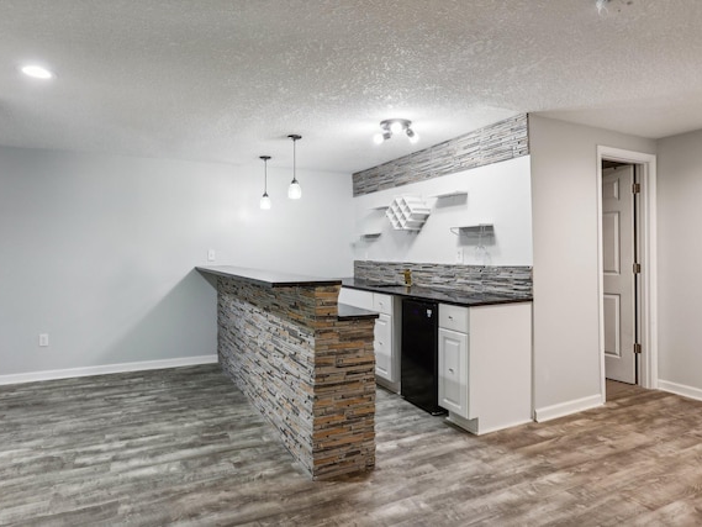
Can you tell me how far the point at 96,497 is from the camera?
2217mm

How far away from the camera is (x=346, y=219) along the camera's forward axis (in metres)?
5.71

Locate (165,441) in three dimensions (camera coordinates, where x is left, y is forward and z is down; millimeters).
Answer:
(1240, 2899, 1188)

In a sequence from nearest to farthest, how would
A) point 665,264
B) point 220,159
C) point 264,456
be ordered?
1. point 264,456
2. point 665,264
3. point 220,159

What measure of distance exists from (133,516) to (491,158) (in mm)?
3387

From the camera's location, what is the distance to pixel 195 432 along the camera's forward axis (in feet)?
9.97

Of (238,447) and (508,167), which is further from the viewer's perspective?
(508,167)

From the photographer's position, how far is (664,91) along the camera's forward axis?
2.88 m

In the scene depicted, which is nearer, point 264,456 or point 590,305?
point 264,456

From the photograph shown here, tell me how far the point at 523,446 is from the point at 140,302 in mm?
3903

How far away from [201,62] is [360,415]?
2176 millimetres

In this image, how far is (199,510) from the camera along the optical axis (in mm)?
2123

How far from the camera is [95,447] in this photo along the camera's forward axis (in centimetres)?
280

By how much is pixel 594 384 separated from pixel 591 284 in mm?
821

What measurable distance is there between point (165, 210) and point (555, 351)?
4052 millimetres

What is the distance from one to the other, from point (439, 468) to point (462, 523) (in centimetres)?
51

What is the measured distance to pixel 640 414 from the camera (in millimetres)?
3481

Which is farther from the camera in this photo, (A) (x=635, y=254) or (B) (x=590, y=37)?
(A) (x=635, y=254)

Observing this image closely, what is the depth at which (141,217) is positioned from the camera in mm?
4651

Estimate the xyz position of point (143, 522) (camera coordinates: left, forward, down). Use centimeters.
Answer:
(97, 202, 121)

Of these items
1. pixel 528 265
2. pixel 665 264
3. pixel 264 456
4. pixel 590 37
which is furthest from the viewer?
pixel 665 264

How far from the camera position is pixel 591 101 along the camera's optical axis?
3.06m

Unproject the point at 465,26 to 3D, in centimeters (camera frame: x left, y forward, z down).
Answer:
(-52, 202, -109)
